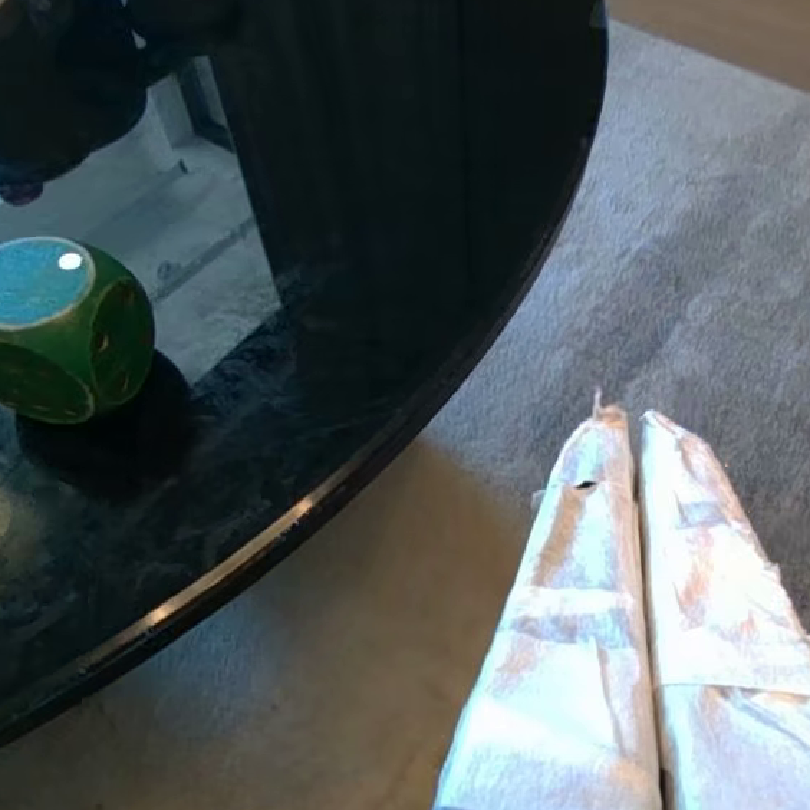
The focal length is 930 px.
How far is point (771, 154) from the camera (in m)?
1.141
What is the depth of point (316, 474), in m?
0.344
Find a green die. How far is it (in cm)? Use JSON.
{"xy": [53, 308], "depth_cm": 31.6}
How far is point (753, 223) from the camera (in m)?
1.073
